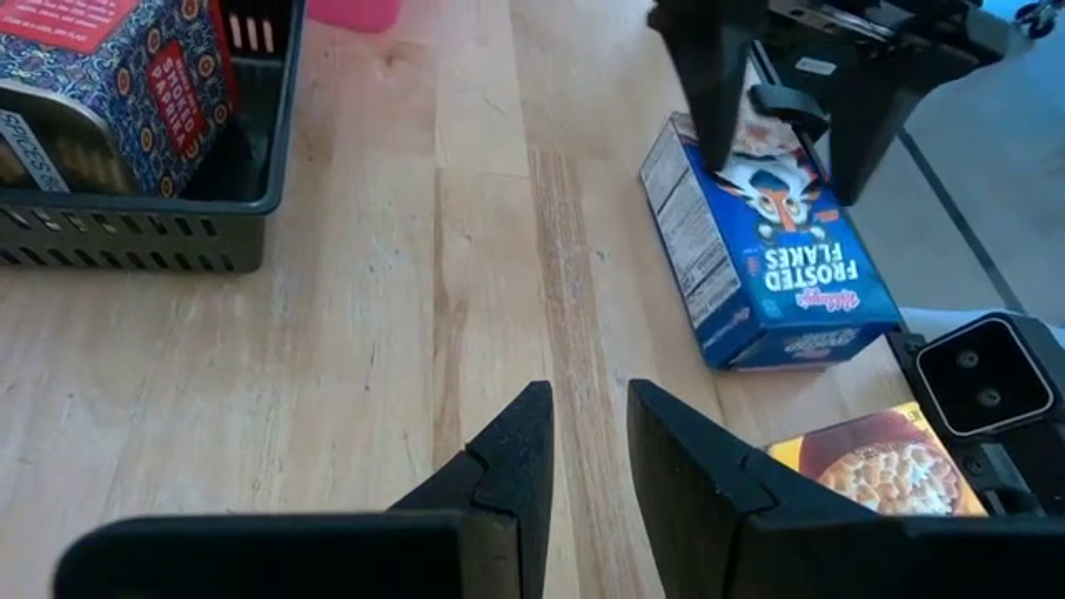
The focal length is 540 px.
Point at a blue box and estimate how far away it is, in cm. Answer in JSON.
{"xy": [789, 301], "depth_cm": 21.3}
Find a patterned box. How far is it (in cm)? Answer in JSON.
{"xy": [117, 69], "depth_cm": 15.6}
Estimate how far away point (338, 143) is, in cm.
24.7
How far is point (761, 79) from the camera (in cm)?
38.4
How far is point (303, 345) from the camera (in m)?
0.193
